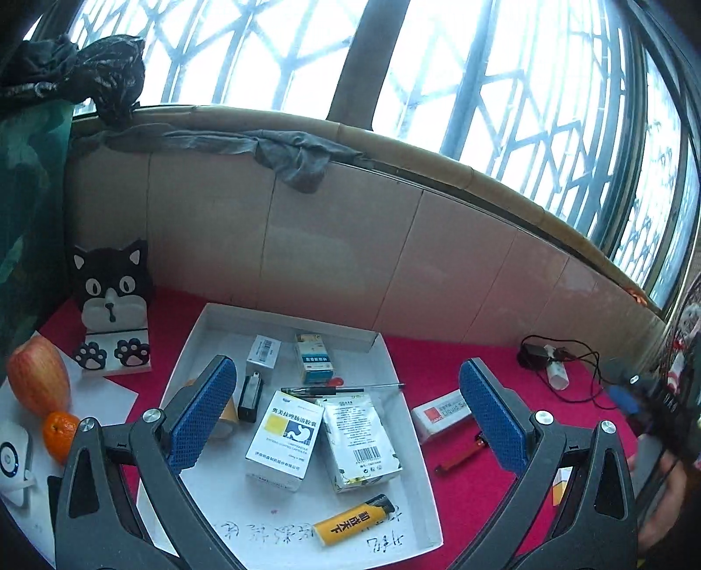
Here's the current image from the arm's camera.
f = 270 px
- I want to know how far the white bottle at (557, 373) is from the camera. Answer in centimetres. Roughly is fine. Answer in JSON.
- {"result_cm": 42}
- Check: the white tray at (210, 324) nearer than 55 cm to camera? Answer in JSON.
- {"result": true}
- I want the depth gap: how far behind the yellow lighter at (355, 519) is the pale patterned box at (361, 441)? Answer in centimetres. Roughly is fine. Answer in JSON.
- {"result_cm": 6}
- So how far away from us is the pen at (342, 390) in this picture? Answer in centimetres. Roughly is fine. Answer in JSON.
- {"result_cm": 29}
